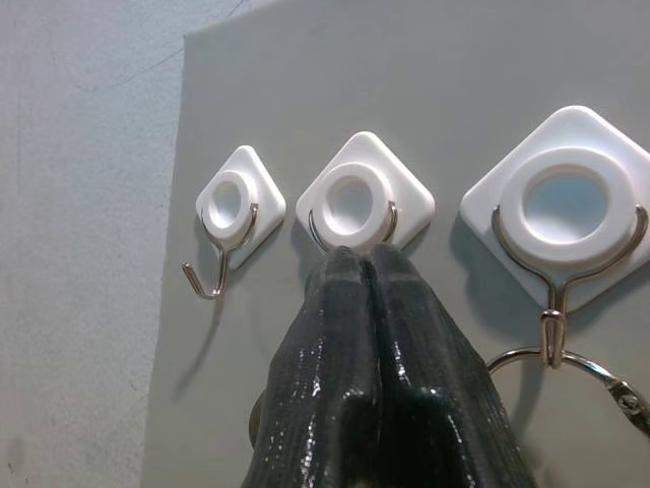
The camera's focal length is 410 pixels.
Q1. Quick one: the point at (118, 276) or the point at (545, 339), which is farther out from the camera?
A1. point at (118, 276)

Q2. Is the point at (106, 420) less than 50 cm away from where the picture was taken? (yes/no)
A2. Yes.

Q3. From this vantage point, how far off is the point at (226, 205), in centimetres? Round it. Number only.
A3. 17

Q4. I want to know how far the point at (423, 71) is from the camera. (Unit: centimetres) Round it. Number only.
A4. 13

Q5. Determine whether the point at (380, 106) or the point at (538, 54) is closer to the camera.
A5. point at (538, 54)

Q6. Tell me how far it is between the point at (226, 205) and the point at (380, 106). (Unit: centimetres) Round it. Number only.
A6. 8

